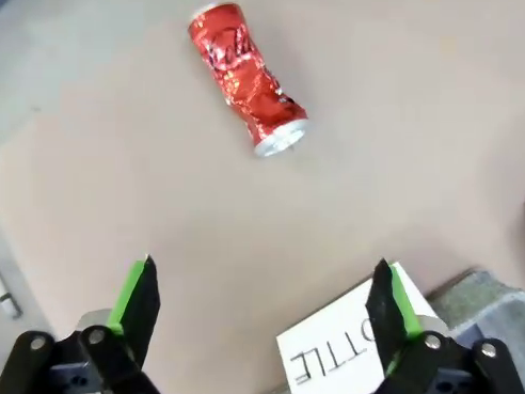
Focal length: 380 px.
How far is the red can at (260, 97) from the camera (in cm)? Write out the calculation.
Real size ≈ 13.2 cm
Opposite edges: (207, 6), (289, 147)
Size in pixels = √((289 - 207)² + (147 - 6)²) = 163 px
Distance = focal length · real size / size in pixels = 380 · 13.2 / 163 = 30.8 cm
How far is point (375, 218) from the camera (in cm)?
30.8
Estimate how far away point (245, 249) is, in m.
0.316
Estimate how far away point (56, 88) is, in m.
1.223
